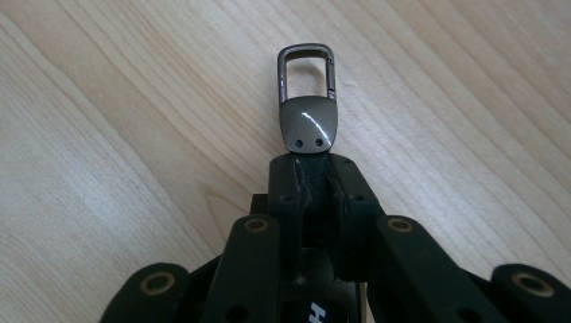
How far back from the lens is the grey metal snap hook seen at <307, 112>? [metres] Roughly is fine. 0.08 m.
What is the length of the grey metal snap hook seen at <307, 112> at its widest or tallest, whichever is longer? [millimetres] 33 mm.
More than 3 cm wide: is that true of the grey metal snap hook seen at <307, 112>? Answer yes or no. No.
